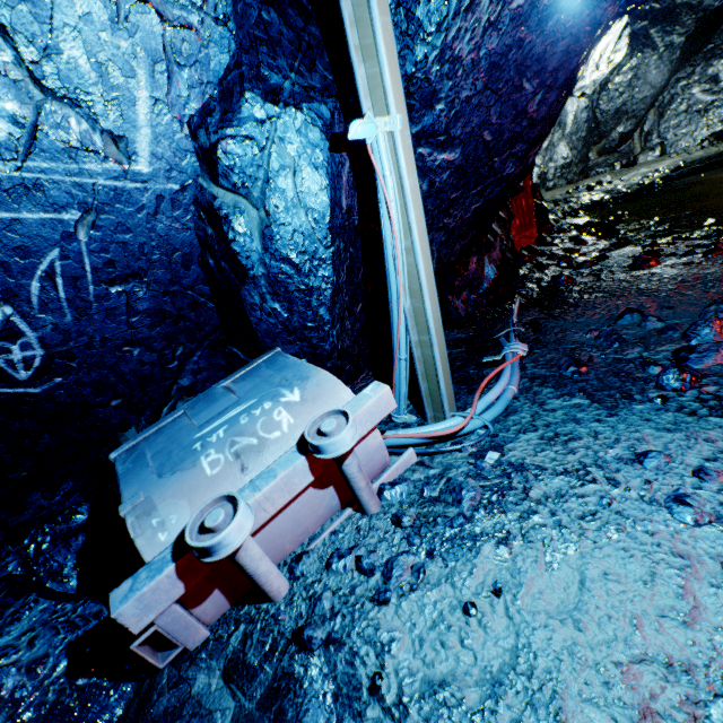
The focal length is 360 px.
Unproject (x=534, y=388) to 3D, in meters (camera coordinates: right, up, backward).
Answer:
(1.30, -0.20, -2.71)

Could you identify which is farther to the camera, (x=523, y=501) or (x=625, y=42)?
(x=625, y=42)

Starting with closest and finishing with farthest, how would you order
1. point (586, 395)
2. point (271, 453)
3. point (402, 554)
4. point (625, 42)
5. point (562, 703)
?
point (562, 703)
point (402, 554)
point (271, 453)
point (586, 395)
point (625, 42)

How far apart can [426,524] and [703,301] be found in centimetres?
318

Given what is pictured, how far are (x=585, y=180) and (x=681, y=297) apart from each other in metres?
13.3

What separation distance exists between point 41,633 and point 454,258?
165 inches

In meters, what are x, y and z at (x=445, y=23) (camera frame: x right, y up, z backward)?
(0.44, 1.75, -1.87)

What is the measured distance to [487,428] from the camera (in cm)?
247

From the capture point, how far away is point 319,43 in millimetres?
2256

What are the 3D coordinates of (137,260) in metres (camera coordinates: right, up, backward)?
(-1.44, 0.65, -2.32)

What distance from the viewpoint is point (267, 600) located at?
1834 millimetres

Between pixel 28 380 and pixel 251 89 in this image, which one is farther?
pixel 28 380

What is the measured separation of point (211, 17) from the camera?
186 centimetres

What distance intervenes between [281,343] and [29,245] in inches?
61.9

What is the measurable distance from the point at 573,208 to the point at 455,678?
1193 centimetres

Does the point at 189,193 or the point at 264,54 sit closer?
the point at 264,54

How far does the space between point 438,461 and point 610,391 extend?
125cm

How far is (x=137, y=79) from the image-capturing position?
71.7 inches

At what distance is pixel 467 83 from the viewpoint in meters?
2.25

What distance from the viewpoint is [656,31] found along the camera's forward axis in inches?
463

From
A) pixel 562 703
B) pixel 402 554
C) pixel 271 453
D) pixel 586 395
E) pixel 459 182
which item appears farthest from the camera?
pixel 459 182

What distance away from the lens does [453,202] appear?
10.5 ft

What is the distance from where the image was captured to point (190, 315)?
9.23ft
